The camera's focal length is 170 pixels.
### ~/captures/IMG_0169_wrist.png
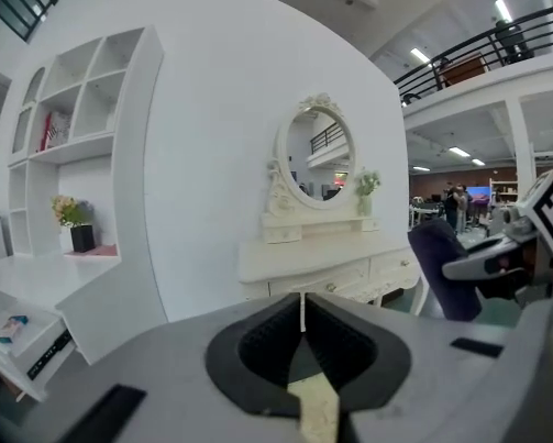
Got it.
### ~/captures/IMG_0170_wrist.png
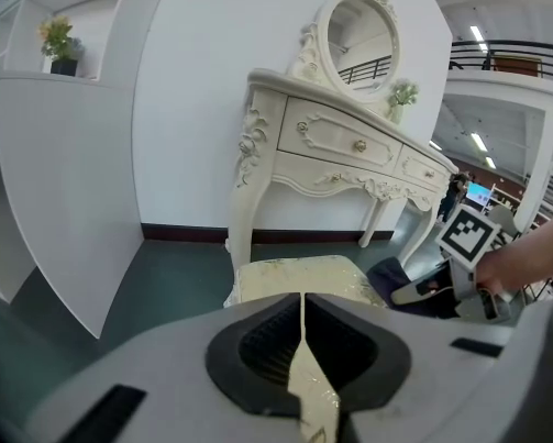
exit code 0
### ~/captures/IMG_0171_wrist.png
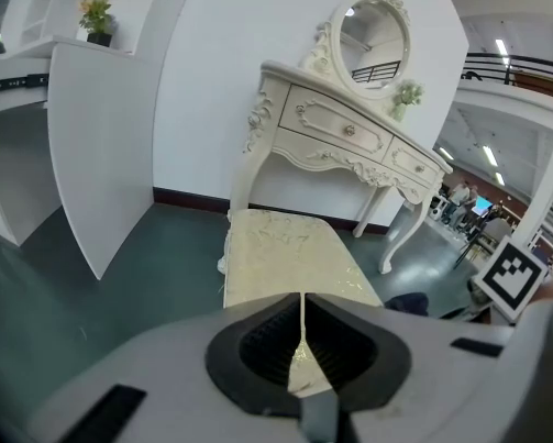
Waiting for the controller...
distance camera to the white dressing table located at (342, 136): 43.7 cm
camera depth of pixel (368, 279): 90.1 cm
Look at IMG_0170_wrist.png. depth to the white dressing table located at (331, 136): 34.0 cm
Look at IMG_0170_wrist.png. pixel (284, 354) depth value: 8.6 cm
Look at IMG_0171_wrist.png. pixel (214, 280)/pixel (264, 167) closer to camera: Pixel (214, 280)
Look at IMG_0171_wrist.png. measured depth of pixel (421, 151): 48.7 cm
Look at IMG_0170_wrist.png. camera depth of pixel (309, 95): 28.4 cm
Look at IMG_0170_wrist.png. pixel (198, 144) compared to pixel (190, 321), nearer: Pixel (190, 321)
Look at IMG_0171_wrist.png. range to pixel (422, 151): 48.4 cm
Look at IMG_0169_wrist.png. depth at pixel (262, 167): 87.8 cm
